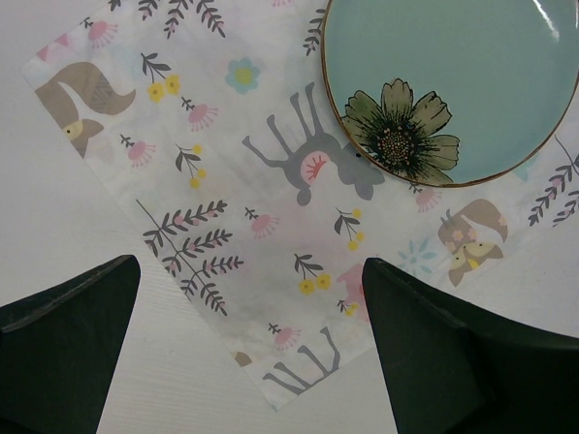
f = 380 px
Prompt: I need to center on the plate at (463, 69). Shift left or right?
Response: right

Prompt: what depth is the plate at (463, 69) at
Give it in cm.
Response: 29.3

